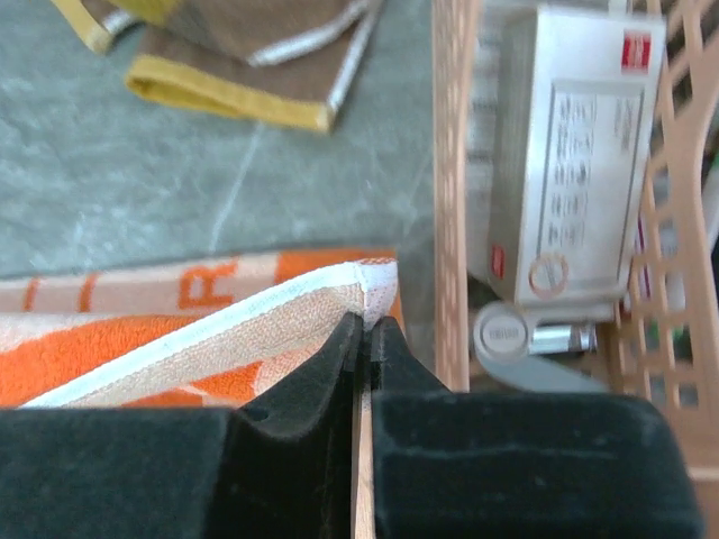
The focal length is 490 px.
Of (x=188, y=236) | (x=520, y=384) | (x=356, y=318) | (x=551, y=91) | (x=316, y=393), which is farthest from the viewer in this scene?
(x=188, y=236)

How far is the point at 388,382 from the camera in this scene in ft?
0.297

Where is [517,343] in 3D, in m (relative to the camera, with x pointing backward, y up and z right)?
(-0.206, -0.032, 0.068)

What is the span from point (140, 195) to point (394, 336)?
8.19 inches

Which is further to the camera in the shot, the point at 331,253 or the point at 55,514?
the point at 331,253

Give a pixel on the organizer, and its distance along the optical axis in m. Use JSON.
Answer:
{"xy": [592, 338], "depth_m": 0.210}

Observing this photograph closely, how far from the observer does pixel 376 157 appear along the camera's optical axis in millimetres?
268

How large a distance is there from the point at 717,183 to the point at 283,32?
9.08 inches

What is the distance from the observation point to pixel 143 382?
0.160 m

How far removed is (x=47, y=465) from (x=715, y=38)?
0.659ft

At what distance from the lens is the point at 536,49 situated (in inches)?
6.75

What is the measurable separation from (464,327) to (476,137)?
0.088 meters

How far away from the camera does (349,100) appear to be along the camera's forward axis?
0.279m

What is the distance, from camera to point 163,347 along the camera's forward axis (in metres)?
0.157

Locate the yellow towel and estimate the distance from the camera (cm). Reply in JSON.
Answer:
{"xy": [235, 51], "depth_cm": 27.2}

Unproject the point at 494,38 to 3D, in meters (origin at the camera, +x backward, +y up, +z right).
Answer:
(-0.190, 0.092, 0.054)

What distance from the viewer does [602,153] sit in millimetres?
184

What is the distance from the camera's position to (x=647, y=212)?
0.188 meters

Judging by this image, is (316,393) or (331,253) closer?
(316,393)
